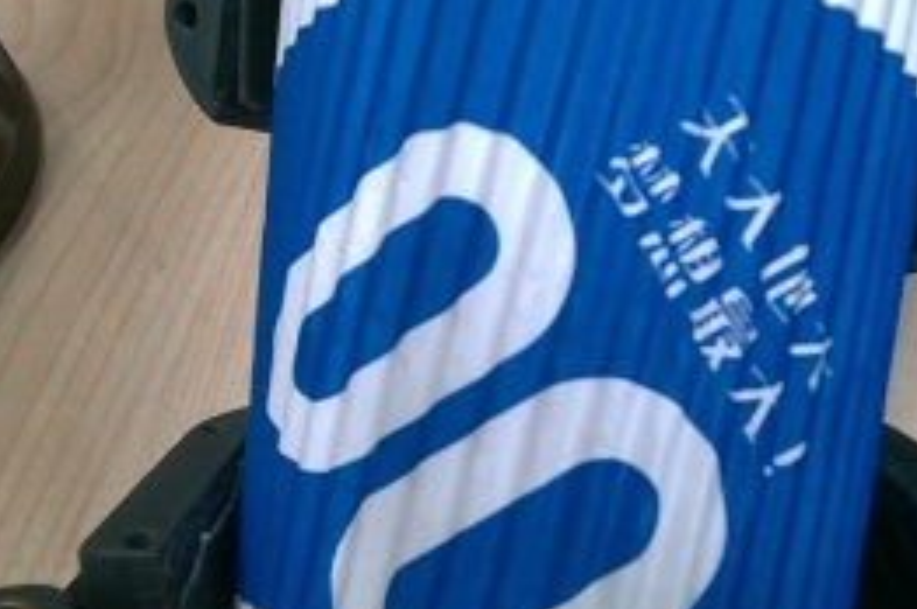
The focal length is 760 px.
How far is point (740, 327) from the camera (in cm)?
5.7
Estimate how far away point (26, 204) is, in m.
0.179
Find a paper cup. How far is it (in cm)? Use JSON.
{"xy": [596, 173], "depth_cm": 5.5}
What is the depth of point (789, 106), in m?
0.056
